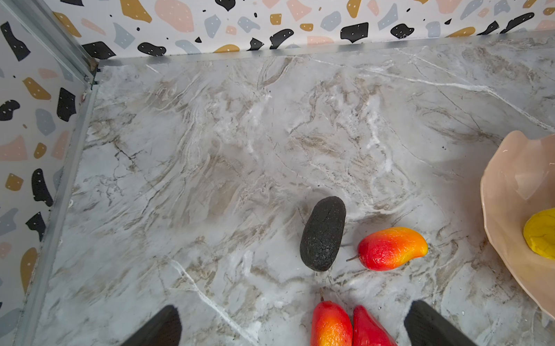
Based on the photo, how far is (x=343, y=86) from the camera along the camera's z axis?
41.8 cm

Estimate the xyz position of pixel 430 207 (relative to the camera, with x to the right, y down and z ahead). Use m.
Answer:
(0.222, 0.046, 0.321)

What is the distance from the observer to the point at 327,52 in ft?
1.487

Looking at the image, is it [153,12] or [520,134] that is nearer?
[520,134]

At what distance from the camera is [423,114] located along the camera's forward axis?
15.20 inches

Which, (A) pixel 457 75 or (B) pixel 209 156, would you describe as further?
(A) pixel 457 75

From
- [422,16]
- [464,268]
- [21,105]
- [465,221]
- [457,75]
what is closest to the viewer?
[464,268]

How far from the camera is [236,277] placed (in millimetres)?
298

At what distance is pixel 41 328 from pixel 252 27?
1.676 feet

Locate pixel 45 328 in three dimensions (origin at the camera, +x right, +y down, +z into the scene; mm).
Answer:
(-271, 171, 287)

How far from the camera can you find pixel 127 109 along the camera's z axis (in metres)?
0.416

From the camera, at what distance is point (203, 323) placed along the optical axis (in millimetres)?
279

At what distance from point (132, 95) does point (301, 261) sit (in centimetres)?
38.6

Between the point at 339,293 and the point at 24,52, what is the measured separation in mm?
571

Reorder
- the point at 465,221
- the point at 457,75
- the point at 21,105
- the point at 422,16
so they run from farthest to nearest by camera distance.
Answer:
the point at 422,16 > the point at 457,75 > the point at 21,105 > the point at 465,221

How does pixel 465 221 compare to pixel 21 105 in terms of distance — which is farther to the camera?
pixel 21 105

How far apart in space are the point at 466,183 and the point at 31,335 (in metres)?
0.599

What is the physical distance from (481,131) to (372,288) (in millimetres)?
309

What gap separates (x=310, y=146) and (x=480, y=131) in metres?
0.285

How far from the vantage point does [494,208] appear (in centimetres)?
29.4

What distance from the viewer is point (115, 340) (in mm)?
277

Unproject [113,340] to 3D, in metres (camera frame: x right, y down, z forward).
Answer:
(-0.188, 0.182, 0.278)

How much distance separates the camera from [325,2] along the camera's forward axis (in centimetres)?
42.2
